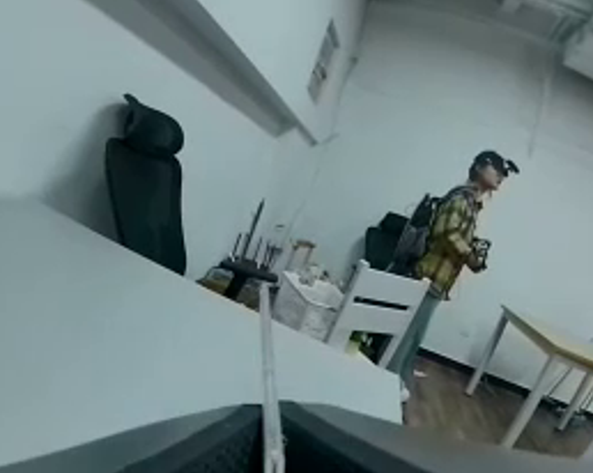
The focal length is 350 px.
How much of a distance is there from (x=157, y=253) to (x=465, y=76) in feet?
8.78

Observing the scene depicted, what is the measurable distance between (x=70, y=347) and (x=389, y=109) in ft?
9.18

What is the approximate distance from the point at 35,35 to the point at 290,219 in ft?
7.63

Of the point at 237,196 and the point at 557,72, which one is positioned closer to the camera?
the point at 237,196

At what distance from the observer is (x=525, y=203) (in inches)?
97.31

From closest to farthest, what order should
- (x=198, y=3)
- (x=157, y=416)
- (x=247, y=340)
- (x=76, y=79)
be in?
(x=157, y=416) → (x=247, y=340) → (x=76, y=79) → (x=198, y=3)

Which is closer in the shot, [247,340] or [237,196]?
[247,340]

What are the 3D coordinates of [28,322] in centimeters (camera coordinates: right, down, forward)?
(-30.4, 9.9, 32.4)

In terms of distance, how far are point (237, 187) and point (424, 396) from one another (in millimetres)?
1759

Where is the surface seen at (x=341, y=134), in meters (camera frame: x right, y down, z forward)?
(0.369, -0.834, 2.764)

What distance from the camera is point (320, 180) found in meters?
2.81

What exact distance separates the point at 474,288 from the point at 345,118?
5.588 feet

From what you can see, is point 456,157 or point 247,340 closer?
point 247,340

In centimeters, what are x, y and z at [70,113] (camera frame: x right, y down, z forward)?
(-60.4, -33.7, 79.5)

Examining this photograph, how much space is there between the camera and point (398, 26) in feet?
8.55

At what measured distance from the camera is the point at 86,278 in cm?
48.9

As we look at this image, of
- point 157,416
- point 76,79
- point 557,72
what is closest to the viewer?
point 157,416

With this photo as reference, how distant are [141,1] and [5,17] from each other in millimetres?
428

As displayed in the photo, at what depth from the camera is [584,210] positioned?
7.727ft

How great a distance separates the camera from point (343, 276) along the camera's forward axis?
2.81 meters

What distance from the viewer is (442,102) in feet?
8.45

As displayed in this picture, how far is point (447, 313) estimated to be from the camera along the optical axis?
264.2 cm

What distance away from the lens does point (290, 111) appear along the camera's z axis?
1.93m
